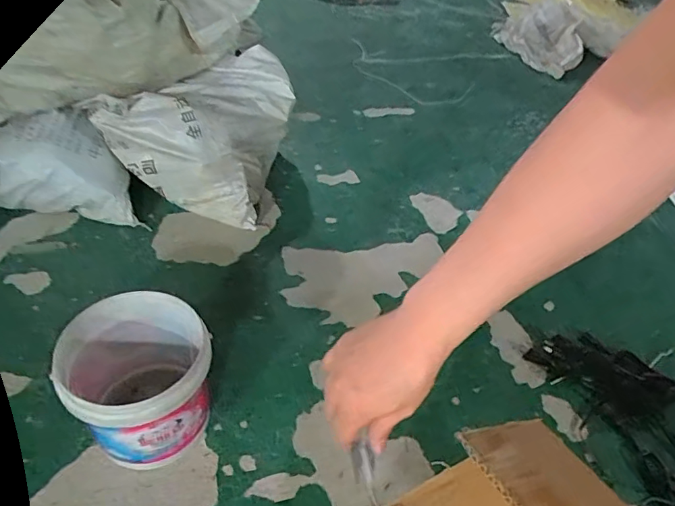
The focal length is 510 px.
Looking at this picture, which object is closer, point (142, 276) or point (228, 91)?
point (142, 276)

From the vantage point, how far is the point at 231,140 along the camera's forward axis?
1176mm

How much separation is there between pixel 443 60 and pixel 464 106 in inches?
13.54

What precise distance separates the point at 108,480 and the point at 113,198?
0.612 m

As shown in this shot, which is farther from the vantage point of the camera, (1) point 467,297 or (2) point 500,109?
(2) point 500,109

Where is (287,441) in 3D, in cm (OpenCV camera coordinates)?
(-8.2, 31.1, 84.1)

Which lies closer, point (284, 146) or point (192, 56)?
point (192, 56)

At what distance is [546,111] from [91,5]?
1.492 metres

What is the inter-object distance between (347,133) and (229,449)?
105.8cm

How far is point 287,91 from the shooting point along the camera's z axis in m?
1.325

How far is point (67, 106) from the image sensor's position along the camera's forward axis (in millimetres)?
1114

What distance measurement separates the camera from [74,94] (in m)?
1.089

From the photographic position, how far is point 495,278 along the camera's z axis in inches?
13.02

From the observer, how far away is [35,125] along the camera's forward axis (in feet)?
3.605

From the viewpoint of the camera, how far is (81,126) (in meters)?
1.107

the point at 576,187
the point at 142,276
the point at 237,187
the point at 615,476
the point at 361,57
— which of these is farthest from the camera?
the point at 361,57

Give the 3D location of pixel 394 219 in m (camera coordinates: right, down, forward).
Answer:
(0.144, -0.084, 1.288)

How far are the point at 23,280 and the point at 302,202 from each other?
2.080 feet

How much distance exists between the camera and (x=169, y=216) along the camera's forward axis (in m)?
1.220

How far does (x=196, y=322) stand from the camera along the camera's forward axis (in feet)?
2.564

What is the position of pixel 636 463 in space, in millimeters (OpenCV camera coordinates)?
(499, 351, 852)

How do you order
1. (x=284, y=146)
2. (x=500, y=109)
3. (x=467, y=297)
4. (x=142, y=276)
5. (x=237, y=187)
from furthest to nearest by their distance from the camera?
1. (x=500, y=109)
2. (x=284, y=146)
3. (x=237, y=187)
4. (x=142, y=276)
5. (x=467, y=297)

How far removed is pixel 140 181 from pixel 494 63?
1464 mm
